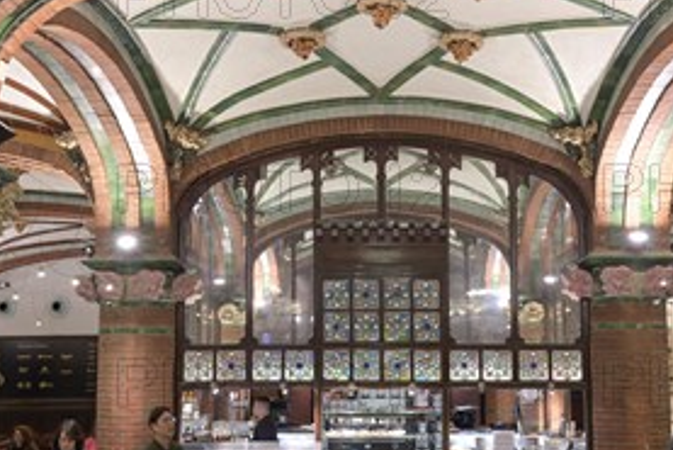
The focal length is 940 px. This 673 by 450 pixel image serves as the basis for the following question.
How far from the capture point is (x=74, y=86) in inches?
334

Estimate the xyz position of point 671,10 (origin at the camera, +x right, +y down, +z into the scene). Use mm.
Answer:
(2608, -1659, 7333)

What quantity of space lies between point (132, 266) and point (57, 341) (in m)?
12.0

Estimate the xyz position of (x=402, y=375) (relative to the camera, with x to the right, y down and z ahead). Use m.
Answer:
(0.66, 1.52, 9.44)

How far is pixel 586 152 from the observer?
30.1ft

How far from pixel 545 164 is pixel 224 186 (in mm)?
3430

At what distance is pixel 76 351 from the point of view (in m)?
20.4

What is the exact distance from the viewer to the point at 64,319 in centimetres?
2062

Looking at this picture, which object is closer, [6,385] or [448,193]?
[448,193]

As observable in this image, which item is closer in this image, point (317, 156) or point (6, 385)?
point (317, 156)

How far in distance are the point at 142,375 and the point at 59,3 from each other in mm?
4679

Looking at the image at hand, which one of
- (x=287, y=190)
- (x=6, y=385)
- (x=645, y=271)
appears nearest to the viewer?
(x=645, y=271)

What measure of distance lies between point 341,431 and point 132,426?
2.11 metres

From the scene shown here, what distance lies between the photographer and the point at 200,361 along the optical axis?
962 cm

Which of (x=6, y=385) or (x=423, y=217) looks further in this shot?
(x=6, y=385)

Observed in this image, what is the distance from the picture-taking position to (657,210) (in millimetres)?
9068

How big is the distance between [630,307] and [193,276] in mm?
4321

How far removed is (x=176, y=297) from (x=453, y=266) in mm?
2956

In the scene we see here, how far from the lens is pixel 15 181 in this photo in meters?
5.45

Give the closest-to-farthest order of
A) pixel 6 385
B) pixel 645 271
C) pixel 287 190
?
pixel 645 271 → pixel 287 190 → pixel 6 385

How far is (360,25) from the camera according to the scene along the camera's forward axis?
8104 millimetres

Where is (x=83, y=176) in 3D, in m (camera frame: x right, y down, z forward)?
(-2.55, -0.49, 9.59)

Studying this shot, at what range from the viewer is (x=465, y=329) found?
31.6ft
